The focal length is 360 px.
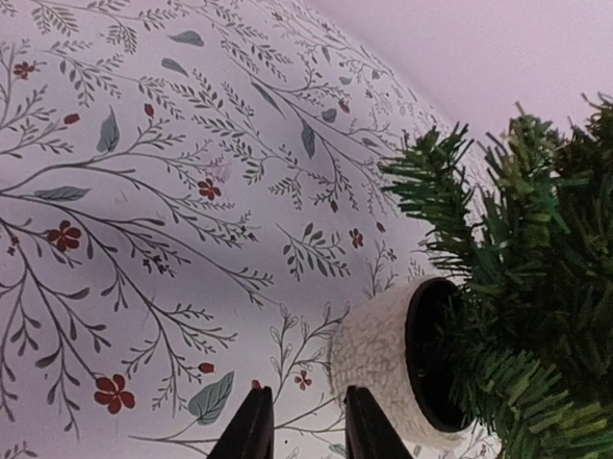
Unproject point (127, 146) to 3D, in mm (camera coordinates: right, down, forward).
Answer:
(-101, -47, 180)

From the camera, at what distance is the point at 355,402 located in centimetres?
8.2

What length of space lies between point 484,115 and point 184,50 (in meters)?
0.58

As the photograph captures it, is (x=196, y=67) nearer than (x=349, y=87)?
Yes

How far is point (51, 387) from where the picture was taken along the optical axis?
114 millimetres

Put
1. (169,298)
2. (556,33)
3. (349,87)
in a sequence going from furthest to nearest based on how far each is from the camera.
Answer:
(556,33) > (349,87) > (169,298)

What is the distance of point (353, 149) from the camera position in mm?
330

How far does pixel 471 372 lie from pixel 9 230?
0.768ft

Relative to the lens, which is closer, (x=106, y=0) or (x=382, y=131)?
(x=106, y=0)

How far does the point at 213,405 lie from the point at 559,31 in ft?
2.20

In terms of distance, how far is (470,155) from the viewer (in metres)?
0.61

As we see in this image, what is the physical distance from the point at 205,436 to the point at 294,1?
1.493 feet

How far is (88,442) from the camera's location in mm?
115

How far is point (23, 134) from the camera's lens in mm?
139

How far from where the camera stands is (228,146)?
0.753 ft

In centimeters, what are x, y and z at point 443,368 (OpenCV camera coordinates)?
(8.1, 8.2, 18.8)

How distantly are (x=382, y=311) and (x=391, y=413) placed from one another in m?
0.06

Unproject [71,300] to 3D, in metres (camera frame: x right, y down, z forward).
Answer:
(-0.106, 0.032, 0.134)

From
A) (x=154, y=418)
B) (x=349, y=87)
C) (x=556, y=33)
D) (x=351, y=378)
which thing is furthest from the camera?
(x=556, y=33)

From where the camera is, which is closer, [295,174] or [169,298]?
[169,298]

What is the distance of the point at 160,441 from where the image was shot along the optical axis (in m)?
0.14

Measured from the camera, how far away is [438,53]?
1.623ft

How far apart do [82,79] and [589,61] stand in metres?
0.74
